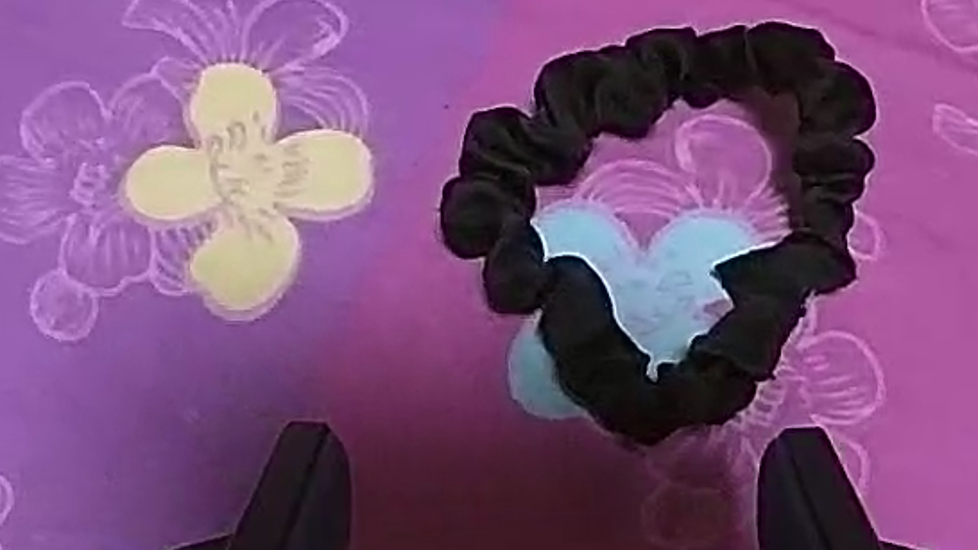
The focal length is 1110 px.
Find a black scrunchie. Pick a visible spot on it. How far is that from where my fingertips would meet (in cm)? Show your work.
Where the fingertips would meet: at (545, 484), depth ≈ 13.1 cm
Black scrunchie: at (627, 86), depth ≈ 17.1 cm
Forward = object depth − fingertip depth = 17.1 − 13.1 = 4.0 cm
Right of the fingertips ≈ 1.3 cm
Down from the fingertips ≈ -5.2 cm
Straight-line distance = √(forward² + right² + down²) = √(4.0² + 1.3² + (-5.2)²) = 6.7 cm
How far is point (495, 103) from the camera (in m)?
0.177
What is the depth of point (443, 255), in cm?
16.5
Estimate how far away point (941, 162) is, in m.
0.182
